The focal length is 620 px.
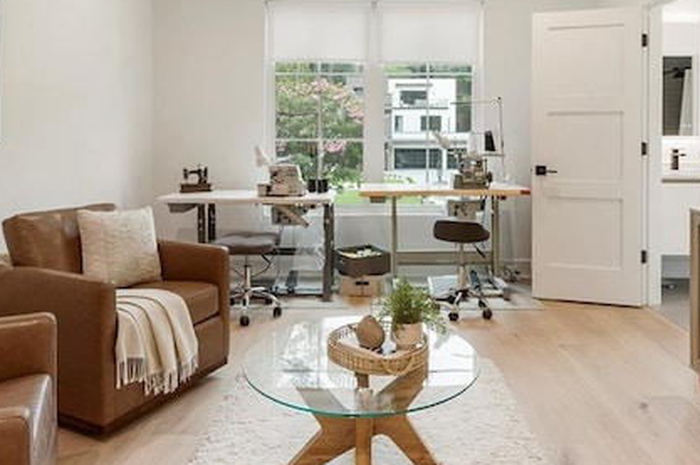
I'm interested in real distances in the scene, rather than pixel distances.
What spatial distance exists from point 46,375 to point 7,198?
1.57 metres

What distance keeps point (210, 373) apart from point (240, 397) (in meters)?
0.35

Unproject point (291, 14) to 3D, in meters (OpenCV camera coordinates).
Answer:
(-0.49, -1.85, 5.18)

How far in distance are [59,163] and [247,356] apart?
211 cm

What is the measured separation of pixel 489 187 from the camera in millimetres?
4407

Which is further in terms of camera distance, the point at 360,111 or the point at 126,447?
the point at 360,111

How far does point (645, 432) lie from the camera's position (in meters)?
2.46

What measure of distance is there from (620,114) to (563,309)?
142cm

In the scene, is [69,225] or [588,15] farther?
[588,15]

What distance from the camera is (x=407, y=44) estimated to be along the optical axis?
17.0 ft

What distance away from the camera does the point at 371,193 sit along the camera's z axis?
4334 mm

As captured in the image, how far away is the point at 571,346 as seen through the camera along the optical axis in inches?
138

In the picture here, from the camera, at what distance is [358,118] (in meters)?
5.27

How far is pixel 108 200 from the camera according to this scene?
4.34 meters

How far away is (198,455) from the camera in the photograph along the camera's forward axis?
90.2 inches

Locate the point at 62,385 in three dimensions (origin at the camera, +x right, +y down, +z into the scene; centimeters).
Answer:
(-112, 59, 247)

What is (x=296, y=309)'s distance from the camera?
14.3 ft

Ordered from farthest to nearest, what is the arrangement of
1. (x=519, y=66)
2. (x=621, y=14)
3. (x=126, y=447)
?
(x=519, y=66), (x=621, y=14), (x=126, y=447)

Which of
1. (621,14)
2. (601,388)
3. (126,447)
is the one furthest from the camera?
(621,14)

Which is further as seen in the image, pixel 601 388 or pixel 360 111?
pixel 360 111

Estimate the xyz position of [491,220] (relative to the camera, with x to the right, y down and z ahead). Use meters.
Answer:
(1.16, -0.10, 5.03)

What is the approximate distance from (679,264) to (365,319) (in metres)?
4.20

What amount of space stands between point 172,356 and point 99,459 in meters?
0.46
